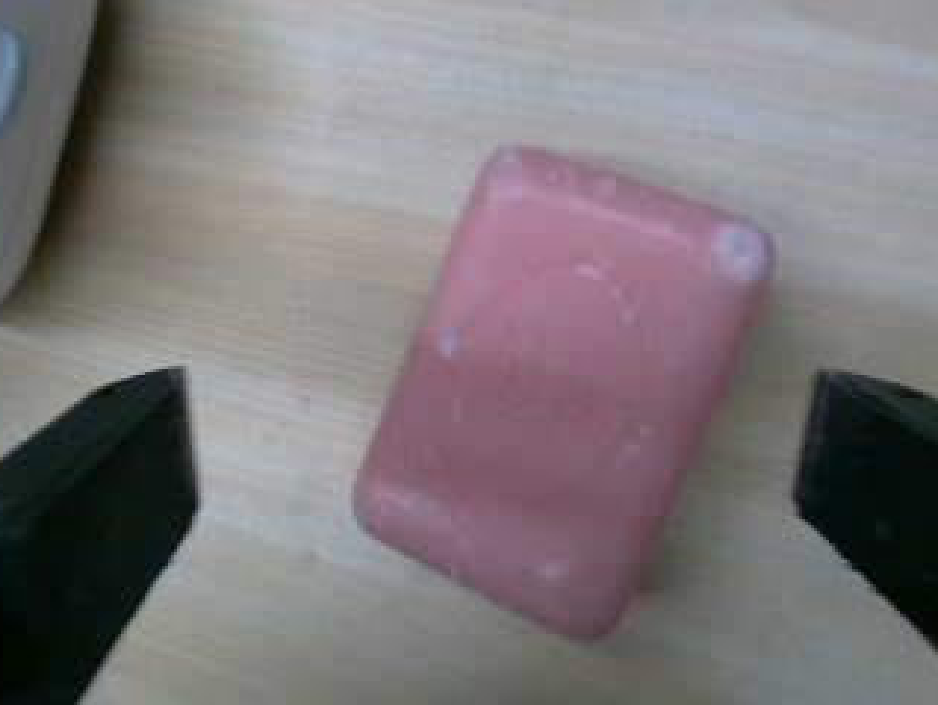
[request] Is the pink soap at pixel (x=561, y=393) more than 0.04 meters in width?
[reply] Yes.
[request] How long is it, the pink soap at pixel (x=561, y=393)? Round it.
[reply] 0.07 meters.
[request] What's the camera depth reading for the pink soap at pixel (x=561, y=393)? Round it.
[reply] 0.11 meters.
